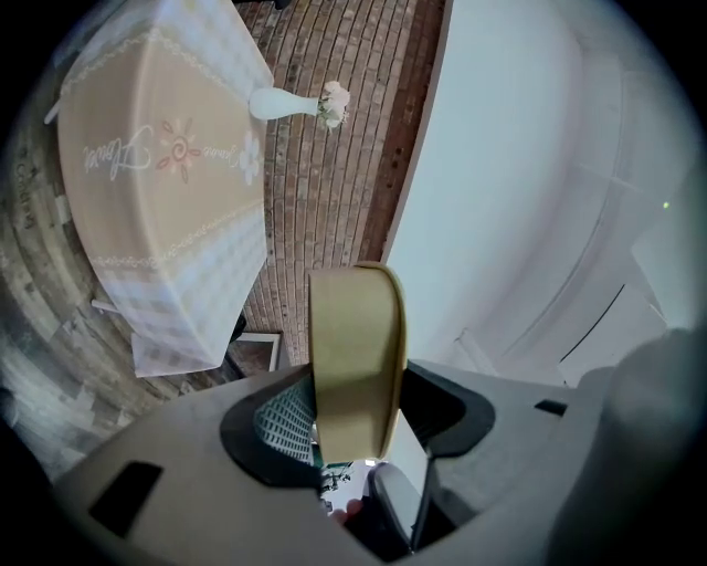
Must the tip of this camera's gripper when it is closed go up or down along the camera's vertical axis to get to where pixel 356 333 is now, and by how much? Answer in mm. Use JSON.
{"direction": "up", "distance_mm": 23}

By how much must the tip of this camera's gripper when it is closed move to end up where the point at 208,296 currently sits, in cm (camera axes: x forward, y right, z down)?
(20.0, -34.4, -1.8)

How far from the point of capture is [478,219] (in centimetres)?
94.1

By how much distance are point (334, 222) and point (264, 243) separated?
409 mm

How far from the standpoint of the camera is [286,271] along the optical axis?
1.076 metres

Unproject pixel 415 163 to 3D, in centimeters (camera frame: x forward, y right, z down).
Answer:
(70.9, 30.7, -59.4)

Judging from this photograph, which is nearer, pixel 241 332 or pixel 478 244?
pixel 478 244

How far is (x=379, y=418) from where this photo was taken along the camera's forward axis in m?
0.095

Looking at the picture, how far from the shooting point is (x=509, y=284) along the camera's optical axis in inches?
58.54

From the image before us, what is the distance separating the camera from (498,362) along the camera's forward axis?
1.584 m

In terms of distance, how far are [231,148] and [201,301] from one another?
1.287 ft

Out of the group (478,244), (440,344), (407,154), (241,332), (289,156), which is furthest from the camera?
(440,344)

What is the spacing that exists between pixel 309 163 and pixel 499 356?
267.7 cm

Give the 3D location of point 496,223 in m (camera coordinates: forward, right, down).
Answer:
(0.984, 1.050, -0.426)

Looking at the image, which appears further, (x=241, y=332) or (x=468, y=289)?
(x=468, y=289)

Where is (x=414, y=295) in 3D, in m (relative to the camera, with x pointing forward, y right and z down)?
(1.263, 0.470, 0.114)

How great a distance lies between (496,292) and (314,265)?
74.17 inches

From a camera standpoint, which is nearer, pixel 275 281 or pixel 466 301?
pixel 275 281

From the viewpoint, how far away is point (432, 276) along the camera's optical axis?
1.175m

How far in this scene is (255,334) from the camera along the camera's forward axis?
1.358 meters

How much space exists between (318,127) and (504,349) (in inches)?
106.19

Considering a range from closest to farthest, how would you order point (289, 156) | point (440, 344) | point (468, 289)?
point (289, 156)
point (468, 289)
point (440, 344)

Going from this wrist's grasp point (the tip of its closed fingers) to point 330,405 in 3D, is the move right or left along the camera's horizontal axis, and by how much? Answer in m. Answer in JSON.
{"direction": "left", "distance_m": 0.023}

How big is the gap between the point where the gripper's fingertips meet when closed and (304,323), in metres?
1.416

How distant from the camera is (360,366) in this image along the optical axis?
0.093 m

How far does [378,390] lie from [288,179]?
96.1 cm

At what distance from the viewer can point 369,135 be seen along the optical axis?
693 millimetres
